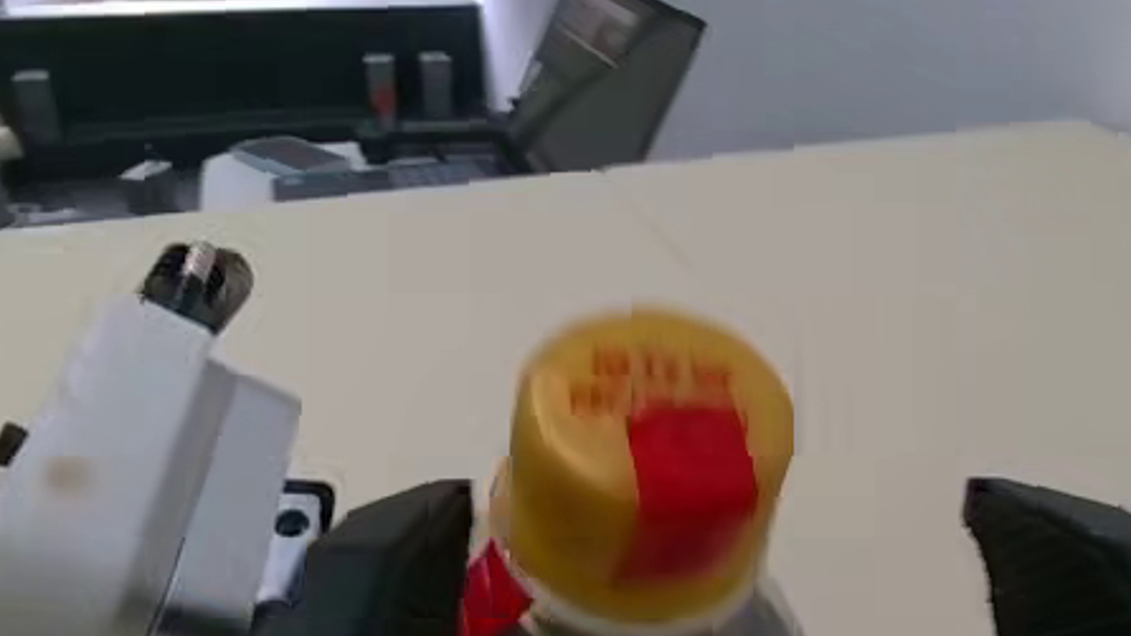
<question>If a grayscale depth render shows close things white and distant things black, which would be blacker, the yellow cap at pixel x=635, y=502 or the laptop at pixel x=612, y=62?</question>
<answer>The laptop.</answer>
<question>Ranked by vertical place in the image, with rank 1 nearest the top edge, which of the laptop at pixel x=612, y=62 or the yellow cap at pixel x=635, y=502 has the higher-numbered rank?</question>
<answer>The yellow cap.</answer>
